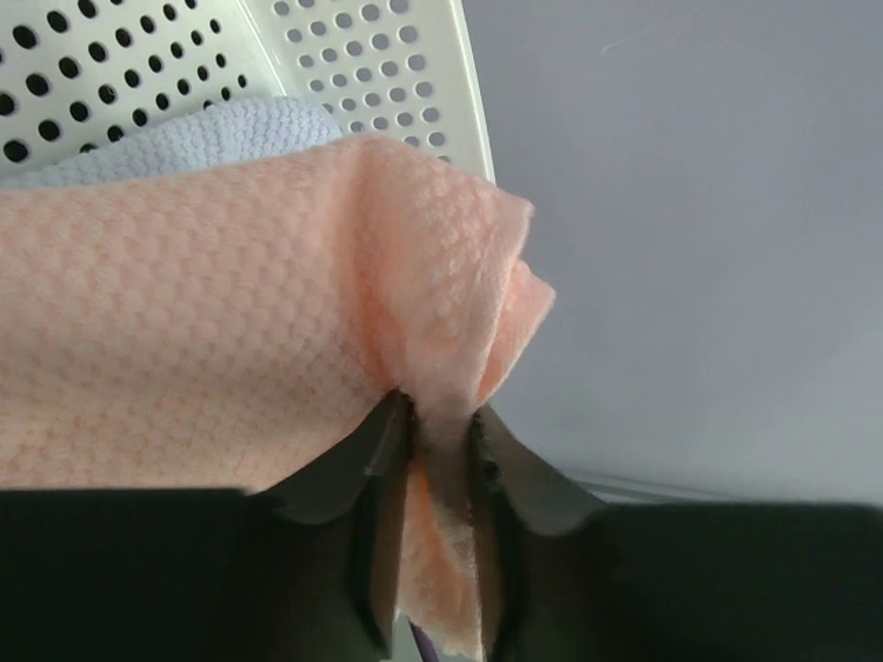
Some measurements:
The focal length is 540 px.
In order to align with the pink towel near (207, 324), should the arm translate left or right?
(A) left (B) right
(A) left
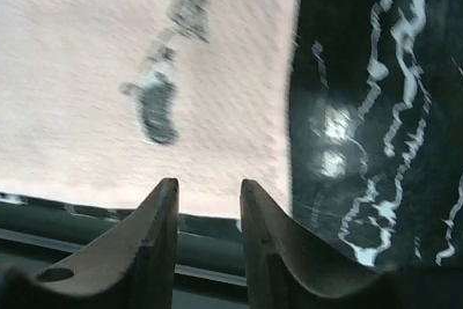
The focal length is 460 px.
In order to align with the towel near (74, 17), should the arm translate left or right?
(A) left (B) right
(A) left
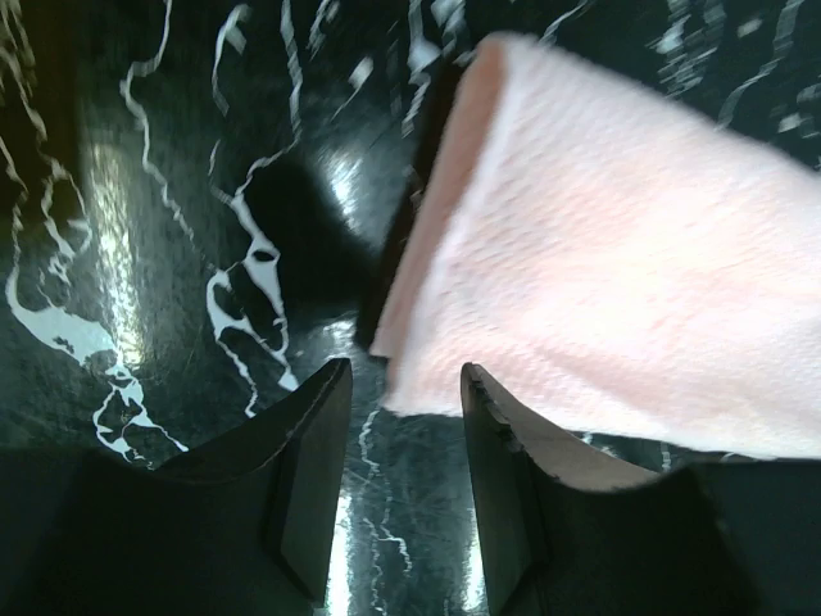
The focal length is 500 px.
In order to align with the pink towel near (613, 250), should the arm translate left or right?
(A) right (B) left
(A) right
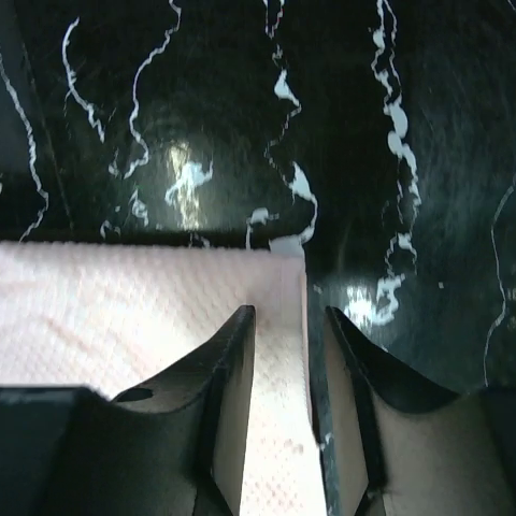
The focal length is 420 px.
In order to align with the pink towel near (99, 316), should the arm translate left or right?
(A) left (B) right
(A) left
